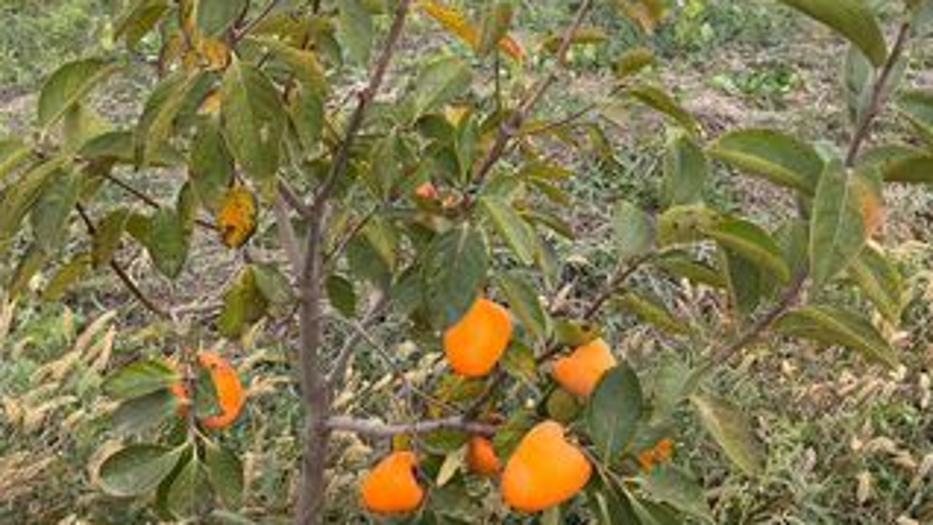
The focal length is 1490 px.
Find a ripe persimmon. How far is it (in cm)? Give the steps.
Location: (544, 470)
Edges: (511, 505), (570, 441)
Span in pixels = sqrt((570 - 511)**2 + (505 - 441)**2) = 87 px
Actual span ~ 7.4 cm
Depth = focal length * actual span / span in pixels = 1490 * 7.4 / 87 = 126.7 cm
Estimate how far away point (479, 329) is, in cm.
133.4
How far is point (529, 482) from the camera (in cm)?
126.4
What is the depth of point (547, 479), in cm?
126.1
